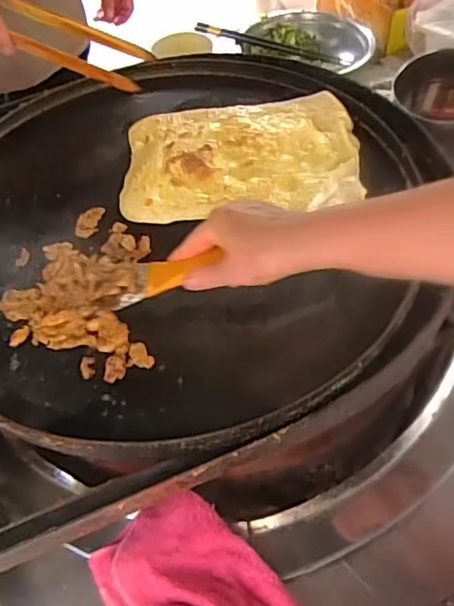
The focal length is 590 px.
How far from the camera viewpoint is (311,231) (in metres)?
0.45

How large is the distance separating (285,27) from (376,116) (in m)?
0.37

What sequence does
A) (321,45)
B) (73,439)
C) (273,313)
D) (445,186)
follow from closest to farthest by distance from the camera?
(445,186) → (73,439) → (273,313) → (321,45)

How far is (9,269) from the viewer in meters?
0.59

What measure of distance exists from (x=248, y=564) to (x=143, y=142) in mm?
464

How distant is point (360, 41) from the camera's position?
2.975ft

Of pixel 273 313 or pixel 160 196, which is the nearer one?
pixel 273 313

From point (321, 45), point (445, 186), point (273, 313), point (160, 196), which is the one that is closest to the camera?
point (445, 186)

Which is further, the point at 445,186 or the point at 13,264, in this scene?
the point at 13,264

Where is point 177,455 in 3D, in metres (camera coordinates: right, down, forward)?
(-0.040, 0.119, 0.486)

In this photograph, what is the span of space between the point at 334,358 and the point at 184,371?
0.440ft

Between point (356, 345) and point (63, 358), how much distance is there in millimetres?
266

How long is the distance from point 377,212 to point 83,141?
0.44 metres

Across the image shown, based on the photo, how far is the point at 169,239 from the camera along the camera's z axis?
2.113 feet

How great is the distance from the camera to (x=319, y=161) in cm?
66.1

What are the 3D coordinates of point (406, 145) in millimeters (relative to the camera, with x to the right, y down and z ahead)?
(203, -180, 656)

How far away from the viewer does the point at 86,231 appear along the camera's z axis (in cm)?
62.7

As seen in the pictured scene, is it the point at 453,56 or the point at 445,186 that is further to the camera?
the point at 453,56

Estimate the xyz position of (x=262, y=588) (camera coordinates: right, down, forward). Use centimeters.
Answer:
(2.7, 21.7, 48.0)

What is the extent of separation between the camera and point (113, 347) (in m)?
0.53

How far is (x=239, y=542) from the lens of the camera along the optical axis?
1.633 ft

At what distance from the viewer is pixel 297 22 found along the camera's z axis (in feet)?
3.11

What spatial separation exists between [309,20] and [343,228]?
66.4 centimetres
